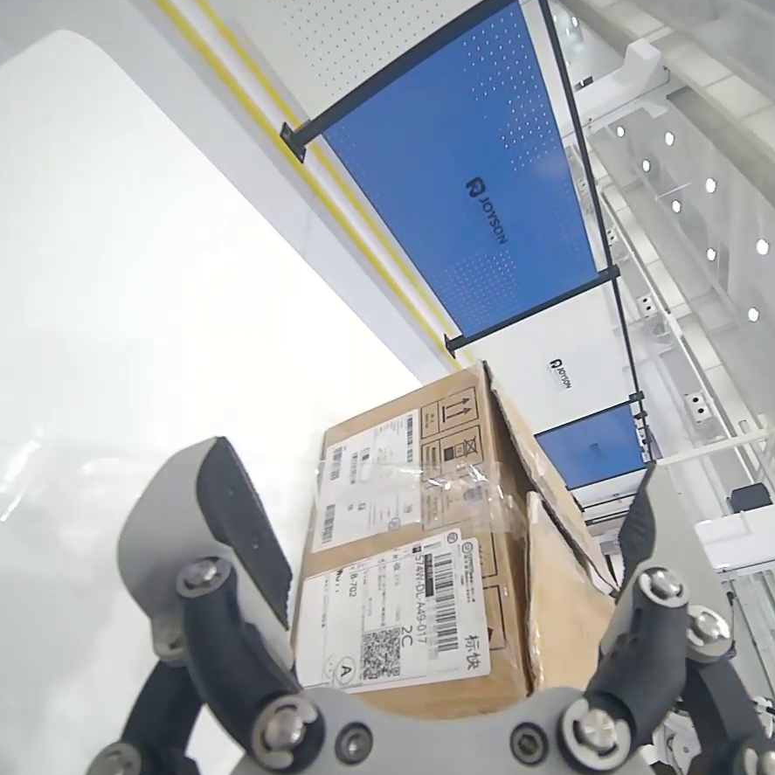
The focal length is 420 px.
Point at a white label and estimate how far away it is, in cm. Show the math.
Pixel: (400, 618)
Edge pixels: (380, 555), (398, 687)
Size in the image = sqrt((398 - 380)**2 + (687 - 555)**2) = 133 px
True size ~ 8.2 cm
Depth = focal length * true size / size in the image = 420 * 8.2 / 133 = 25.9 cm
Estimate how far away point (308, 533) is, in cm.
33.4
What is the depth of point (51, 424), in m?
0.20
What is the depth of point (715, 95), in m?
6.14
